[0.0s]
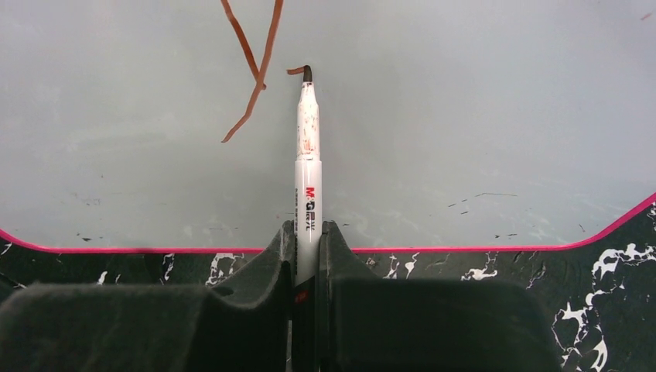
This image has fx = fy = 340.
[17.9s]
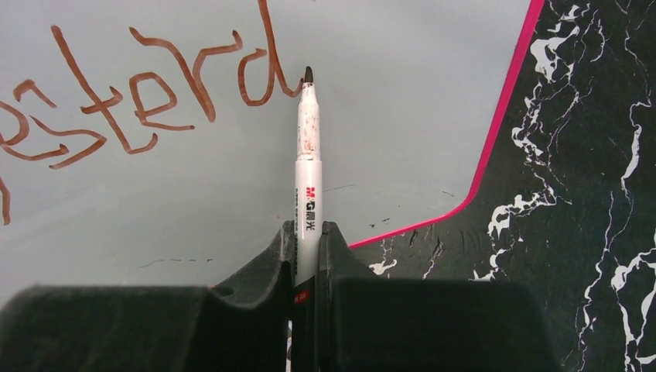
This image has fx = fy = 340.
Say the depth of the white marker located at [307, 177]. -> About 0.125 m.
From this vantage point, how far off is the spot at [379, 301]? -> About 0.032 m.
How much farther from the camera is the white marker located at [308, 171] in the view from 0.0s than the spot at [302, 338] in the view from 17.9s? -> 0.024 m.
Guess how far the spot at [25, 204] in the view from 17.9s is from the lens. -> About 0.148 m.
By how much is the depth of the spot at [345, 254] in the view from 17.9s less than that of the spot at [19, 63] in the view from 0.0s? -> 0.023 m.
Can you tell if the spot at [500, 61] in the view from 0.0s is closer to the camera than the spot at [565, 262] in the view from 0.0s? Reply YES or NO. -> YES.
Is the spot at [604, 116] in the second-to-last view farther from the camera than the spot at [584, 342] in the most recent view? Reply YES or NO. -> NO.
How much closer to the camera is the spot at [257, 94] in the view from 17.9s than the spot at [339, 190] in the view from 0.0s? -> 0.046 m.
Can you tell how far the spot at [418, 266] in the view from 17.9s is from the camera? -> About 0.268 m.
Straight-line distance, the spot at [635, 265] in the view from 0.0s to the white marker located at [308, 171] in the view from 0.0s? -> About 0.307 m.
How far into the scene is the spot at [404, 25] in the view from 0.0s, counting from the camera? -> About 0.118 m.
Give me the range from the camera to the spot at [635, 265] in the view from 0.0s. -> About 0.271 m.
